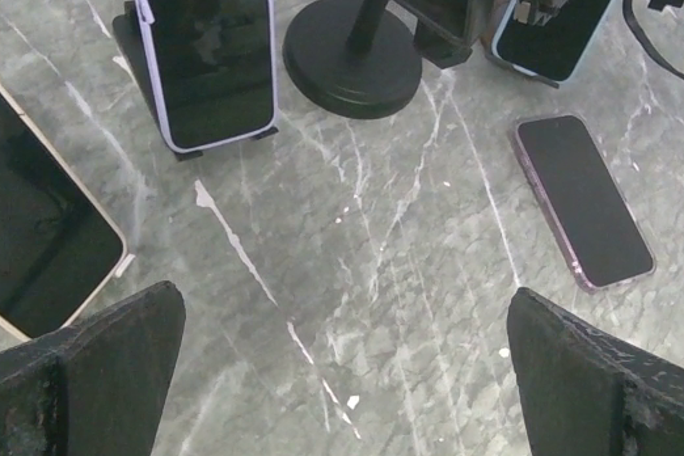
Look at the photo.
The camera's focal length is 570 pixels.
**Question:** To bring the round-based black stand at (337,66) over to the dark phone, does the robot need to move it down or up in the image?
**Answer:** Down.

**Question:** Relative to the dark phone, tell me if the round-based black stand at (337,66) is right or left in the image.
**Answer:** Left.

